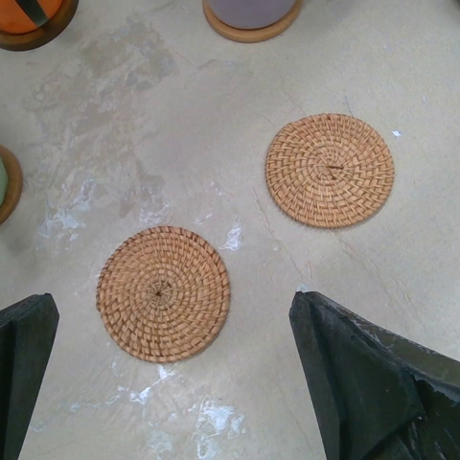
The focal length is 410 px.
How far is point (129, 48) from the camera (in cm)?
38.7
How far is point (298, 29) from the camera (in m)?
0.365
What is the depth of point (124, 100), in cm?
37.6
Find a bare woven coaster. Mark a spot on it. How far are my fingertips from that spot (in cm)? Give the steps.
Where the fingertips would meet: at (175, 303), depth ≈ 14.8 cm
Bare woven coaster: at (164, 285), depth ≈ 32.7 cm
Forward = object depth − fingertip depth = 32.7 − 14.8 = 17.9 cm
Right of the fingertips ≈ -1.8 cm
Down from the fingertips ≈ 1.5 cm
Total distance = √(forward² + right² + down²) = √(17.9² + (-1.8)² + 1.5²) = 18.1 cm
